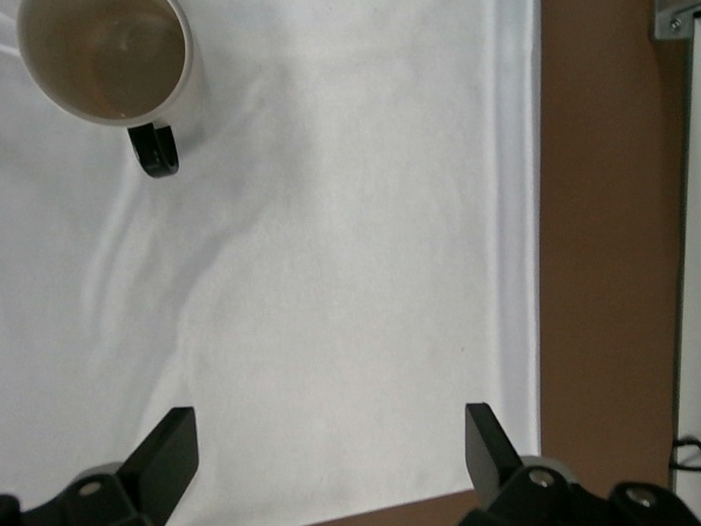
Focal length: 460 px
* **the cup vertical alignment error from the tool axis, hand camera:** 7 inches up
* **hand lateral shift for the cup:** 7 inches to the left
* **fingertip distance (the cloth at (324, 287)):** 9 inches
* **the cup forward separation from the gripper tips along the tool axis:** 8 inches
